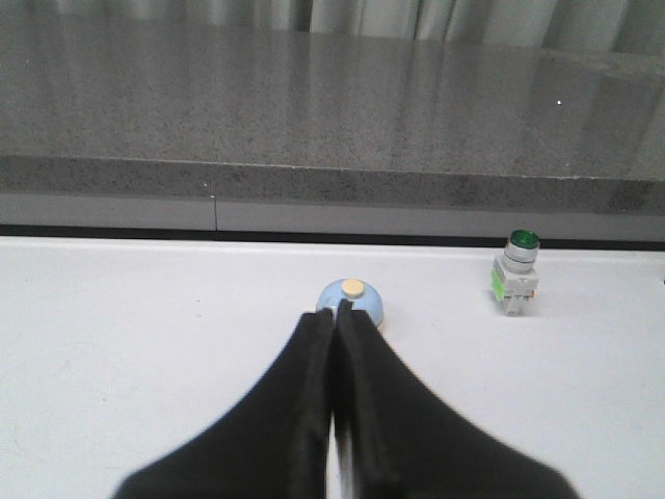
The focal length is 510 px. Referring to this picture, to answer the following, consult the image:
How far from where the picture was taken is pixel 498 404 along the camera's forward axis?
399 millimetres

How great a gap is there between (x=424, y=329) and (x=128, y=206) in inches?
12.78

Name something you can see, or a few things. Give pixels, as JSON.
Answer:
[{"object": "bell", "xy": [352, 299]}]

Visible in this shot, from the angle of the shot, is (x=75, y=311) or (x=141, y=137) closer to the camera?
(x=75, y=311)

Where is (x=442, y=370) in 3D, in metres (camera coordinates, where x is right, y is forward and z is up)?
(0.090, 0.425, -0.120)

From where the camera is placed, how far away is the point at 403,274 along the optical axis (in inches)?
20.87

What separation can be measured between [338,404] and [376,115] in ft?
1.909

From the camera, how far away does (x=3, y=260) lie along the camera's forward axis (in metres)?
0.499

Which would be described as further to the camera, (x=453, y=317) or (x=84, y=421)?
(x=453, y=317)

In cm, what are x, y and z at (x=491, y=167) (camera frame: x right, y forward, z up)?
(16.7, 53.7, 6.1)

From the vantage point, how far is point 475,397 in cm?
40.4

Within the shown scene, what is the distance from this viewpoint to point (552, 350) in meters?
0.452

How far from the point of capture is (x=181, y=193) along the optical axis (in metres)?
0.516

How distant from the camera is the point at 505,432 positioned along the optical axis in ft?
1.243

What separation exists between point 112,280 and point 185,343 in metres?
0.114

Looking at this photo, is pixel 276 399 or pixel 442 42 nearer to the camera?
pixel 276 399

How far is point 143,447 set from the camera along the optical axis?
0.348 metres

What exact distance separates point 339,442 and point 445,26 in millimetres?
1098
